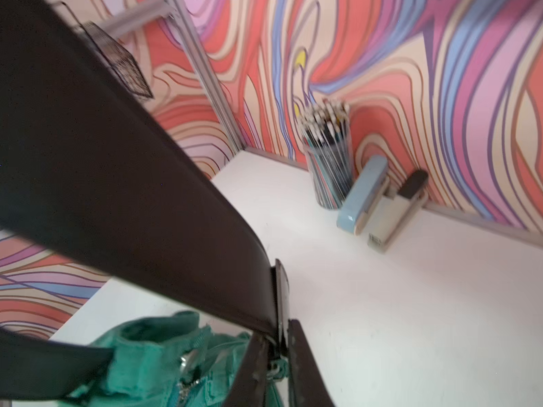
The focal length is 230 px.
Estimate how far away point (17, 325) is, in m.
0.49
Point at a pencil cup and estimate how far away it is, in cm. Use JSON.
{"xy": [329, 160], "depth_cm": 40.2}
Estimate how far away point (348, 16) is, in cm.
34.5
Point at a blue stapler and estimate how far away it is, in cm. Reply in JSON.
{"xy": [372, 181], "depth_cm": 42.4}
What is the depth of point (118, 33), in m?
0.46
